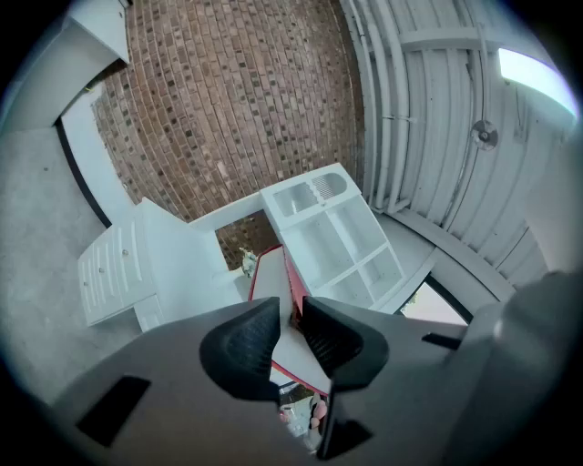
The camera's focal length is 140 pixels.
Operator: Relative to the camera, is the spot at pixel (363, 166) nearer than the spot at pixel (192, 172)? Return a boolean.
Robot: false
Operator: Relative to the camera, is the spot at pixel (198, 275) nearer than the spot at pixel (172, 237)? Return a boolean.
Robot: false
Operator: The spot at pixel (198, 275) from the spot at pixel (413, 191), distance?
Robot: 2.35 metres
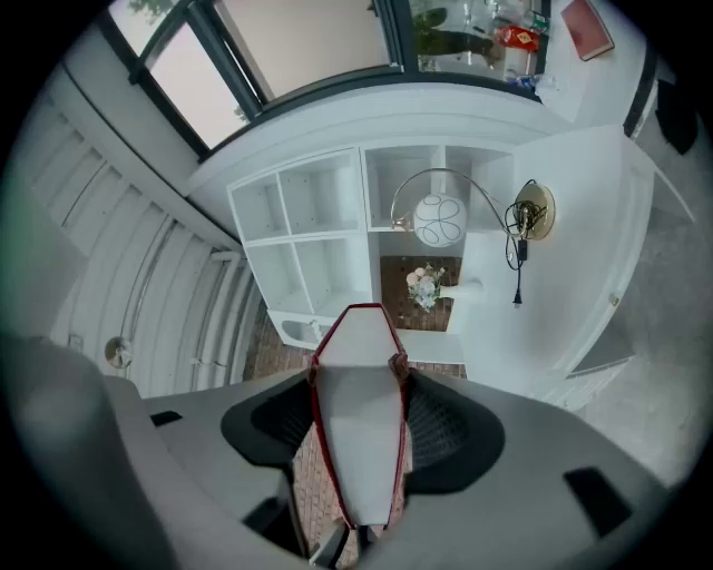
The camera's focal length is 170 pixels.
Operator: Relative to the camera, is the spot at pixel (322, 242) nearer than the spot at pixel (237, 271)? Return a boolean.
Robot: true
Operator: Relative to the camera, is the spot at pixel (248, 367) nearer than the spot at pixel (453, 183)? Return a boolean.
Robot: false
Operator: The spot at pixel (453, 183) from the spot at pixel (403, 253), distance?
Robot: 0.79 metres
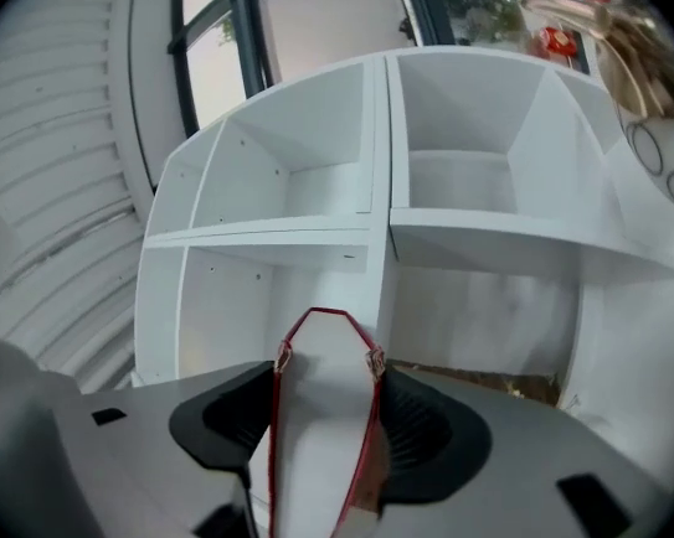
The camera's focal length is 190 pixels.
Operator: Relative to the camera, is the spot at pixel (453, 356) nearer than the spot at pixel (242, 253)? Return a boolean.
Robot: false
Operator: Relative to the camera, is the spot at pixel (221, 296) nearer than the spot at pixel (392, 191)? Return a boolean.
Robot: false
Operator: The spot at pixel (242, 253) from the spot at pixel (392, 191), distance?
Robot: 0.28 metres
